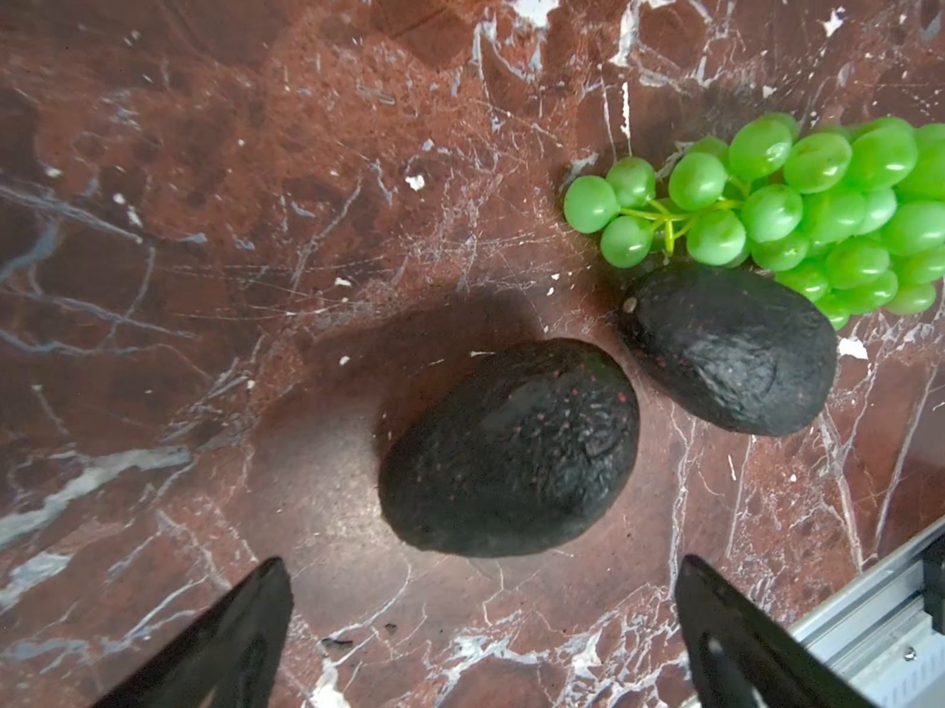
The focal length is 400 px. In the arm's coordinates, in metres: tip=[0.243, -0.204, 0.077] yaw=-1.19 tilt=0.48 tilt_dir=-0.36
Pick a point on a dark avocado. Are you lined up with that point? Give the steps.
Dark avocado: at (510, 468)
Where the gripper would land: (458, 528)
Gap right in the image ~ 0.014 m
Gap up in the image ~ 0.018 m
Image right, in the arm's axes = (cos(yaw), sin(yaw)) = (cos(-1.19), sin(-1.19)) = (0.372, -0.928)
Image up, in the arm's axes = (-sin(yaw), cos(yaw)) = (0.928, 0.372)
Move = gap right * image right + gap up * image up = 0.014 * (0.372, -0.928) + 0.018 * (0.928, 0.372) = (0.022, -0.006) m
Goal = tip + move = (0.243, -0.204) + (0.022, -0.006) = (0.265, -0.210) m
Distance to move = sqrt(0.022**2 + (-0.006)**2) = 0.023 m
Lined up (within 0.02 m)? 0.023 >= 0.02, so no
